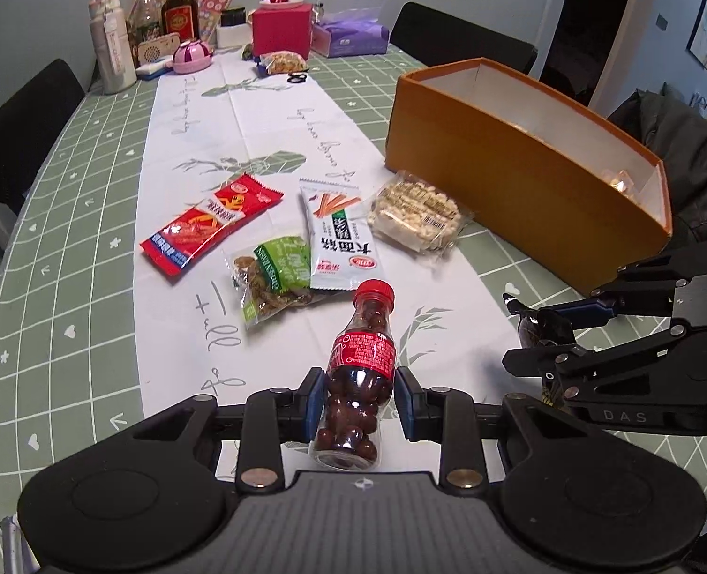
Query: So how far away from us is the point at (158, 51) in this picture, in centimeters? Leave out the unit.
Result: 61.6
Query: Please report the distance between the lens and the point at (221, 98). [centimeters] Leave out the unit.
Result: 49.6
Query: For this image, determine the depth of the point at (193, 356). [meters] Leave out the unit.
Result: 0.238
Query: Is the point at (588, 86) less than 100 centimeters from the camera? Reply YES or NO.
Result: NO.
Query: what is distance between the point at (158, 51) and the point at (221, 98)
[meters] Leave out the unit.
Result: 0.393
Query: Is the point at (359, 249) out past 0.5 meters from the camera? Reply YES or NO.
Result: NO.
